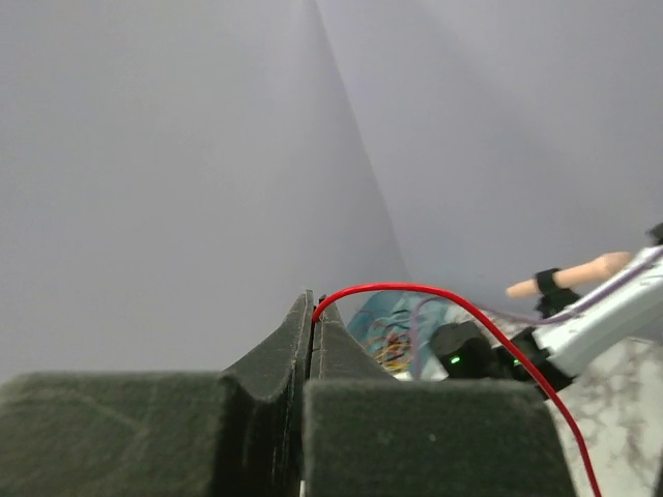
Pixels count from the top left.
> Which one is farther, camera-wise: the point at <290, 307> or the point at <35, 460>?
the point at <290, 307>
> What's the depth to the point at <36, 193>?
around 25.2 inches
> Judging from the image, how far is the point at <36, 193> from the point at <290, 307>?
around 22.4 inches
> Determine the distance from the point at <35, 460> to the point at <447, 333>.
around 21.5 inches
> What's the z-distance of the point at <133, 75> from the camera?
around 28.4 inches
> Estimate the distance between the camera and the point at <270, 100>.
around 36.2 inches
> Guess how far the point at <447, 333> is from the lens.
around 21.3 inches
> Tell me the distance from the camera to the point at <68, 118>.
around 26.0 inches
